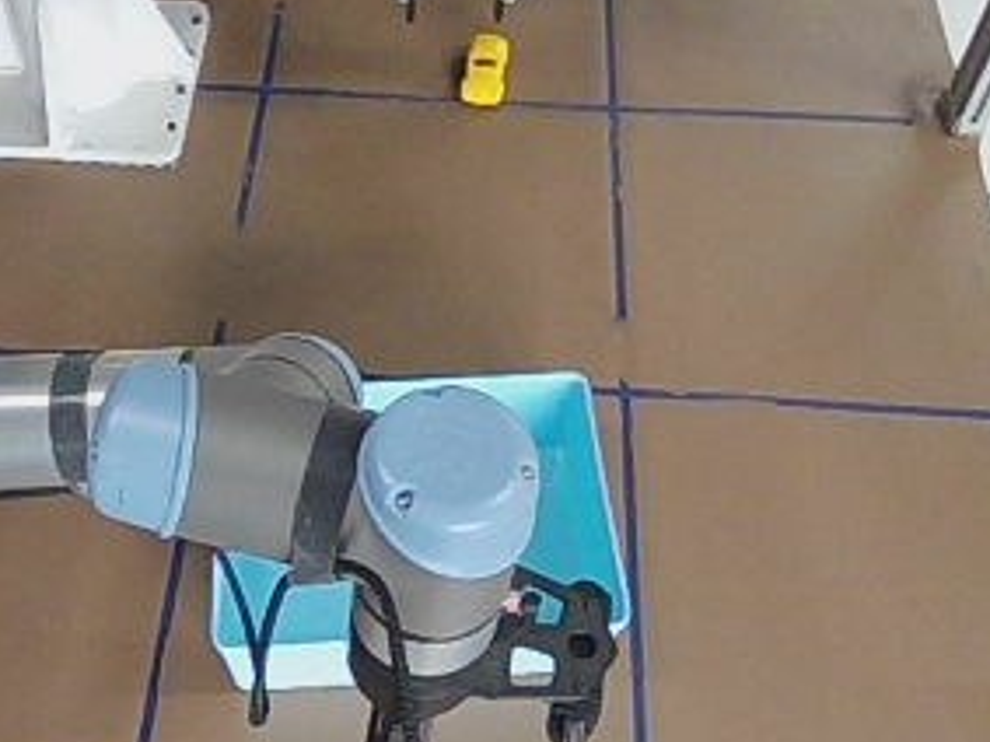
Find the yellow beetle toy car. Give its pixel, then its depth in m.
(484, 85), 1.459 m
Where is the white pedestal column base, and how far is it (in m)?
(68, 50), 1.373 m
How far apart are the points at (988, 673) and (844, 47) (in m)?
0.79
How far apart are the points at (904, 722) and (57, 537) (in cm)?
73.3
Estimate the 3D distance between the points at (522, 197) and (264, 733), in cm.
64.9
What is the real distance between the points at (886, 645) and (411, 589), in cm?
68.0
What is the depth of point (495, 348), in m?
1.27
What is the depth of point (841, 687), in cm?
106.9
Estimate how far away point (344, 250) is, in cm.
133.9
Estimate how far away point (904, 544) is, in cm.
114.7
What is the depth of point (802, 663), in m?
1.08
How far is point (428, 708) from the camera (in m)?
0.67
